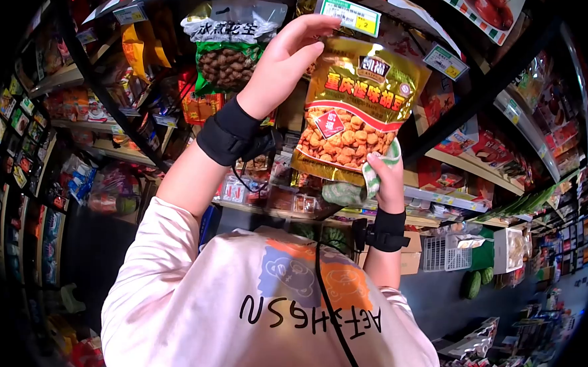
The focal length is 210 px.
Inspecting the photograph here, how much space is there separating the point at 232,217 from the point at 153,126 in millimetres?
861

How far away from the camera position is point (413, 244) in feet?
4.33

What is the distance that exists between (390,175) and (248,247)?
9.77 inches

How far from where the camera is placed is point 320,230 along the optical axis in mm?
1338

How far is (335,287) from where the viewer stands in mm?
243

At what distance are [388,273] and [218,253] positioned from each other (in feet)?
1.10

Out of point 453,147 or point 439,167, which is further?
point 439,167

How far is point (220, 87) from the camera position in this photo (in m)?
0.40

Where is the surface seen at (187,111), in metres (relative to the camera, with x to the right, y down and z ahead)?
(-0.405, -0.271, 0.671)

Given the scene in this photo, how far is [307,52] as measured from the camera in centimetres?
18.8

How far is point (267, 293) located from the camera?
0.685 feet

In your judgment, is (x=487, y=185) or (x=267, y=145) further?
(x=487, y=185)

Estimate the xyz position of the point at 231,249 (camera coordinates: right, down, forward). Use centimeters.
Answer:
(-8.4, 8.8, 25.6)

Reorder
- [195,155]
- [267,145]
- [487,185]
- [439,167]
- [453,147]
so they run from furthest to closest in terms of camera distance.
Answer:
1. [487,185]
2. [439,167]
3. [453,147]
4. [267,145]
5. [195,155]

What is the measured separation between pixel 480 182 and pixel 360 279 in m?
0.90

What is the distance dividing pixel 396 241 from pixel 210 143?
36.8cm

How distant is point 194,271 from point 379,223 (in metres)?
0.34

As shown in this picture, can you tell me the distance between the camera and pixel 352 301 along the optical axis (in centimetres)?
22.3

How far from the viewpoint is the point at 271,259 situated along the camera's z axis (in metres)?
0.26

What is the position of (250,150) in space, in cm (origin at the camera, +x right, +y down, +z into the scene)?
(-6.1, -4.7, 28.7)

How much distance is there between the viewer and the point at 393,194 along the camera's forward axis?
12.83 inches

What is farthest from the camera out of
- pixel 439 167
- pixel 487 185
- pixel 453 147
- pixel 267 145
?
pixel 487 185

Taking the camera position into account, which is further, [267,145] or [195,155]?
[267,145]
